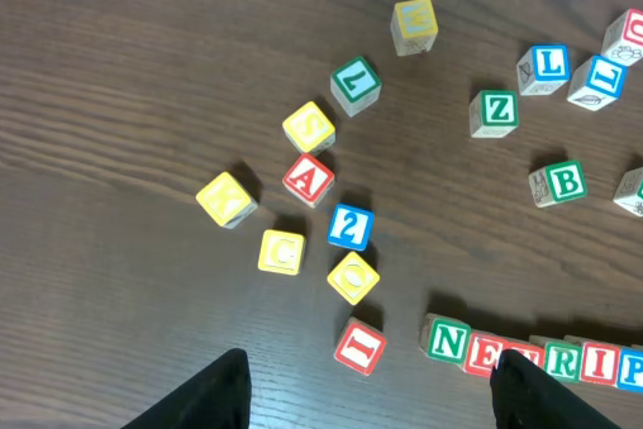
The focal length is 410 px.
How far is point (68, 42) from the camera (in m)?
0.335
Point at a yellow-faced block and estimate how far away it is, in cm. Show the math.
Location: (353, 279)
Opposite edges: (339, 293), (367, 263)
Size in the image = √((367 - 339)² + (293 - 263)²) = 41 px
Actual size ≈ 3.0 cm
Distance = focal length × actual size / size in the image = 410 × 3.0 / 41 = 30.0 cm
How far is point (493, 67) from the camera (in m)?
0.362
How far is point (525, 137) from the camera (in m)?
0.359
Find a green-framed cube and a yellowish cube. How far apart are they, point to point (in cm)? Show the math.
Green-framed cube: at (494, 105), depth ≈ 32.8 cm
Yellowish cube: at (308, 125), depth ≈ 31.4 cm
Difference in the image plane ≈ 14.8 cm
Depth difference = 32.8 - 31.4 = 1.4 cm
Straight-line distance = √(difference in the image plane² + depth difference²) = √(14.8² + 1.4²) = 14.9 cm
